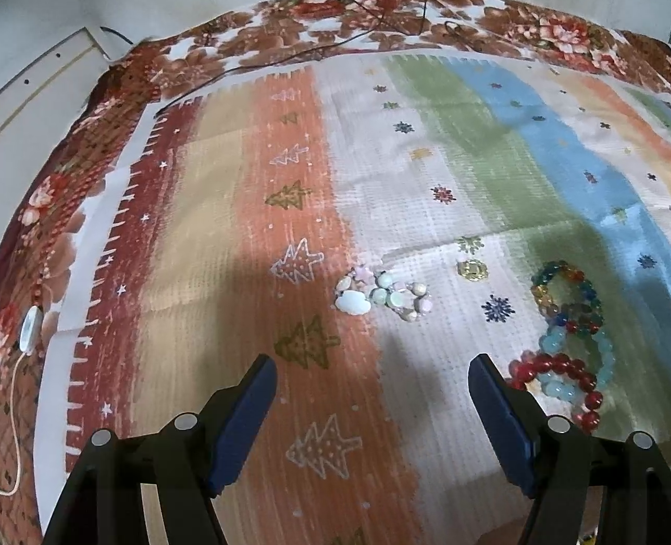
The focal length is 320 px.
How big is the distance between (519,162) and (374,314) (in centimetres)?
23.2

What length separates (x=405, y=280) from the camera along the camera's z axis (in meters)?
0.22

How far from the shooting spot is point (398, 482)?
0.472ft

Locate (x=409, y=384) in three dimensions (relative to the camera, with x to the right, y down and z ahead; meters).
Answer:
(0.043, 0.067, 0.179)

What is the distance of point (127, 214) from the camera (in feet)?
1.00

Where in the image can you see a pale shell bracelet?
[382, 294]

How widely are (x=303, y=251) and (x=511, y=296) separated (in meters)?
0.16

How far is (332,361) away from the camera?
0.634ft

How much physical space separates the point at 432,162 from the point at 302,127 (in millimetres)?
155

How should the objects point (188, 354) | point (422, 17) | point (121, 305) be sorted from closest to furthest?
point (188, 354), point (121, 305), point (422, 17)

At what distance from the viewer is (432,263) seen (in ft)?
0.74

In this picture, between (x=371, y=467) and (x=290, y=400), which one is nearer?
(x=371, y=467)

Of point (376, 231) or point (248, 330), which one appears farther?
point (376, 231)

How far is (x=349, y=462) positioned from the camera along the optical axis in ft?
0.51

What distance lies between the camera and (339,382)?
0.604 ft

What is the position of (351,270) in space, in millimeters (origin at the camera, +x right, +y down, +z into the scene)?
(12, -1, 229)

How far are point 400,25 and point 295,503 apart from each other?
2.665ft

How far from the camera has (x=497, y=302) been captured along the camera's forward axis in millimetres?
202
